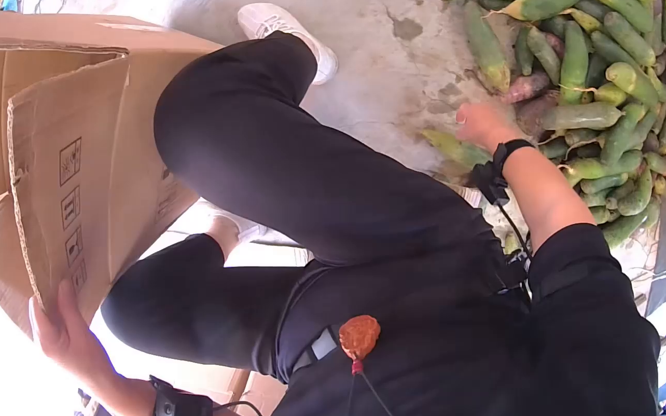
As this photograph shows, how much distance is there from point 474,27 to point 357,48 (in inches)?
9.48

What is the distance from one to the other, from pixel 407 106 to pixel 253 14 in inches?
14.65

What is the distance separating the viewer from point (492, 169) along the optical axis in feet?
1.31

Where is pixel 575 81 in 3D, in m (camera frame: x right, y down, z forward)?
(0.456, -0.230, 0.442)

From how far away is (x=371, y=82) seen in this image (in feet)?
2.01

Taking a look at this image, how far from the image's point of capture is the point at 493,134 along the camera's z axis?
407mm

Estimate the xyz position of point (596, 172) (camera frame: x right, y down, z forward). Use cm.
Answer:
(52.7, -5.5, 48.1)

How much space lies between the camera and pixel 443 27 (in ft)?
1.80

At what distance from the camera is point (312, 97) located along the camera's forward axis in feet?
2.04

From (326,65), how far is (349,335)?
48.3cm

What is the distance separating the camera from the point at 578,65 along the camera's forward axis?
42.4cm

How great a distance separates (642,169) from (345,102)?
789mm

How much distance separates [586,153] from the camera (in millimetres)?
537

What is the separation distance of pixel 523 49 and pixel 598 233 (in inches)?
18.28

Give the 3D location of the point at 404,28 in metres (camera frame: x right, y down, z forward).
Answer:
(0.140, -0.363, 0.561)

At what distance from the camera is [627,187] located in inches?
20.45

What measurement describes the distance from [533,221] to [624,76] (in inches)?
15.33

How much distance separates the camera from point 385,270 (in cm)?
32.8
